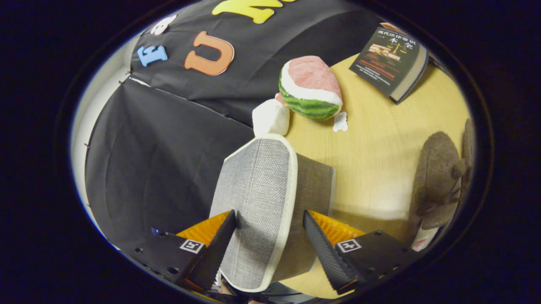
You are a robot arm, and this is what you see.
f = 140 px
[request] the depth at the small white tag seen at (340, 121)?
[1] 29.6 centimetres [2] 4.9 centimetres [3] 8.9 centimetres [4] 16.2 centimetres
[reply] [1] 29.6 centimetres
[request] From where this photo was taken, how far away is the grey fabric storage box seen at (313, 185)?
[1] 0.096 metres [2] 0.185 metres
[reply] [2] 0.185 metres
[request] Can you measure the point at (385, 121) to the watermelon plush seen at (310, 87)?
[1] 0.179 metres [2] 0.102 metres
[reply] [1] 0.179 metres
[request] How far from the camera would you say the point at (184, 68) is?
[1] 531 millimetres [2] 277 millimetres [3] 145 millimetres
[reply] [1] 531 millimetres
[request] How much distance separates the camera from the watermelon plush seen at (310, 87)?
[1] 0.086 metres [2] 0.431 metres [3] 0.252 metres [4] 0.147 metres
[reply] [3] 0.252 metres
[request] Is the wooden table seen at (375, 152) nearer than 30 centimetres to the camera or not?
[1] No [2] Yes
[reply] [2] Yes
